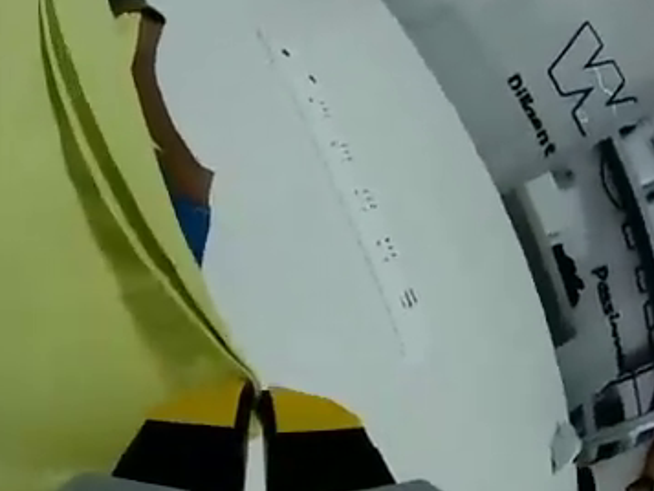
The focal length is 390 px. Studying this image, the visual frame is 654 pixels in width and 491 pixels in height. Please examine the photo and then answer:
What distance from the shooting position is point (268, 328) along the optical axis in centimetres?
18.0

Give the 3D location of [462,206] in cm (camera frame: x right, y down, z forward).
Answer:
(18.9, -5.0, 51.1)

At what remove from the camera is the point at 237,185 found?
0.655 feet

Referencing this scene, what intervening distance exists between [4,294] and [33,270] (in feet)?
0.045

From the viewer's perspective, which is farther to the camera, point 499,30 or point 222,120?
point 499,30

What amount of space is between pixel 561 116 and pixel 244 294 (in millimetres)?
2473

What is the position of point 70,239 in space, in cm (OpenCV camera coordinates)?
(-8.8, -0.1, 11.3)

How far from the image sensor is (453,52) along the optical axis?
91.1cm

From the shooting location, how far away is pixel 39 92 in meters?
0.116

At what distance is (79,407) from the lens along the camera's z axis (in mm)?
99

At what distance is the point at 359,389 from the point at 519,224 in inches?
68.31

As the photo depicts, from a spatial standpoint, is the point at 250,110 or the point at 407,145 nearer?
the point at 250,110

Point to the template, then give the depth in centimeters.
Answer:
[189, 224], 16.2 centimeters

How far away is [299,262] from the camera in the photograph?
0.704ft

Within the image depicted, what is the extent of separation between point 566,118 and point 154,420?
255.2 centimetres

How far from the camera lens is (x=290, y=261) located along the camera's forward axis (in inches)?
8.23

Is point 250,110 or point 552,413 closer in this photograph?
point 250,110

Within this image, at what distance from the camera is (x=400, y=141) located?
1.368 feet
